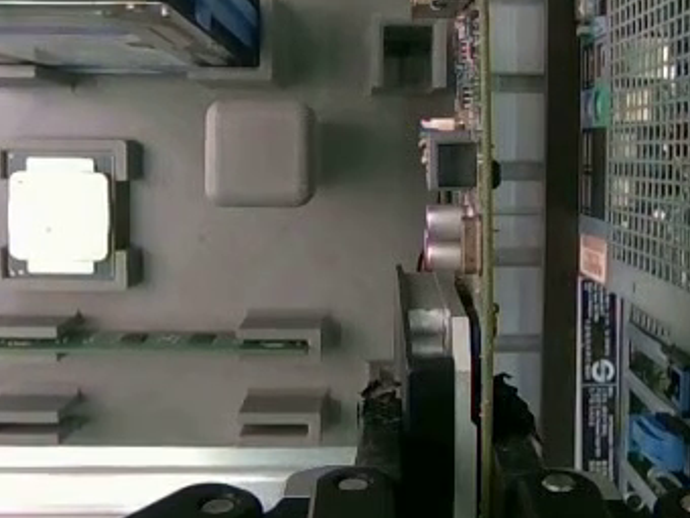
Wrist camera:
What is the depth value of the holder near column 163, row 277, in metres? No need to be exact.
0.37 m or so.
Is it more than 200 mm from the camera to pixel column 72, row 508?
Yes
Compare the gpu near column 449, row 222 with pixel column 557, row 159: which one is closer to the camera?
Going with the gpu near column 449, row 222.
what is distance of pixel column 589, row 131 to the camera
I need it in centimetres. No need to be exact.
Pixel column 589, row 131 sits about 33 cm away.
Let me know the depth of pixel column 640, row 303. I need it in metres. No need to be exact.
About 0.27 m.
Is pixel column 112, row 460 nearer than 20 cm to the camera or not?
No
